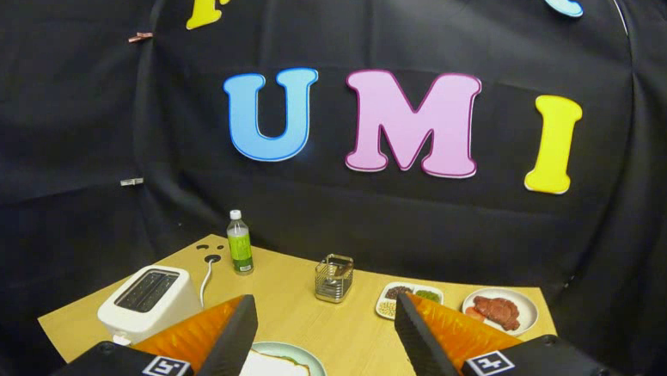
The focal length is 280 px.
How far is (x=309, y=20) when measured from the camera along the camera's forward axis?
2.318 feet

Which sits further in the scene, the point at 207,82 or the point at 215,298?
the point at 207,82

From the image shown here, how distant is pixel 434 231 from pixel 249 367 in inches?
23.91

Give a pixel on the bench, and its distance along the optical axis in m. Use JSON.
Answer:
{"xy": [356, 348], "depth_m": 0.483}

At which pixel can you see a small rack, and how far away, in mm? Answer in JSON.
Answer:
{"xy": [333, 278], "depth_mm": 640}

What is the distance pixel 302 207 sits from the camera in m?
0.869

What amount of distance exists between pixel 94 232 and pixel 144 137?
51.2 centimetres

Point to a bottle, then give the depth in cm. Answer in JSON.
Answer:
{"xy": [239, 243], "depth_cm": 73.9}

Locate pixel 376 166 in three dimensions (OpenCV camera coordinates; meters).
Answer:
(0.118, -0.067, 0.758)

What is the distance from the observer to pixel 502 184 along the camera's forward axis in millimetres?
656

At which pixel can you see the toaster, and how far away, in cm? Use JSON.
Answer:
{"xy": [148, 300], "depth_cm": 37.3}

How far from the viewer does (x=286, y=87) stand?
784 mm

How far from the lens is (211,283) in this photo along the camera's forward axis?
27.57 inches

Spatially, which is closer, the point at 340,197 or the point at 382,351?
the point at 382,351

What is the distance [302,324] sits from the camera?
0.565 meters

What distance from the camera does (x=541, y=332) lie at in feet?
1.384

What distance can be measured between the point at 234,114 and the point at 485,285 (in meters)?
1.023

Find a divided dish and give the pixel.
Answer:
(390,307)

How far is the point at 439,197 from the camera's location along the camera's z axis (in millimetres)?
723

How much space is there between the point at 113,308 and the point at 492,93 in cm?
97.4

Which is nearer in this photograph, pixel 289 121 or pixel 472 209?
pixel 472 209

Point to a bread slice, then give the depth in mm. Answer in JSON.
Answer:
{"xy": [272, 375], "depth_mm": 366}

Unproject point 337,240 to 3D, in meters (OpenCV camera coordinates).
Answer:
(0.012, 0.186, 0.858)
